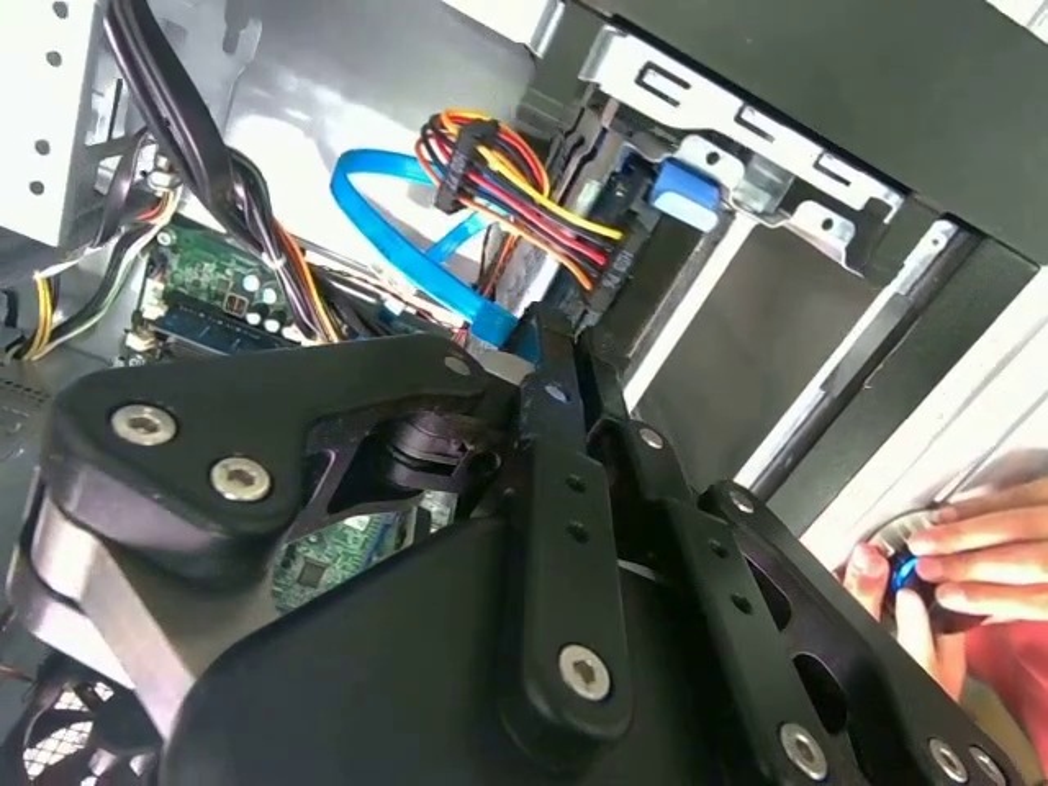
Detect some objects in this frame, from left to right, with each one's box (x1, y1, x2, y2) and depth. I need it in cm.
- black computer fan: [0, 653, 160, 786], 32.1 cm
- metal bracket: [0, 0, 106, 246], 13.8 cm
- black cable bundle: [49, 226, 149, 344], 30.0 cm
- black cable bundle: [92, 129, 146, 247], 22.5 cm
- black cable bundle: [105, 0, 342, 341], 20.9 cm
- green circuit board: [159, 223, 288, 319], 31.1 cm
- green circuit board: [273, 514, 401, 614], 40.5 cm
- black cable bundle: [318, 272, 395, 339], 27.1 cm
- multicolored power cable: [416, 110, 622, 295], 16.7 cm
- metal bracket: [580, 26, 902, 210], 13.8 cm
- blue plastic latch: [648, 160, 720, 233], 16.1 cm

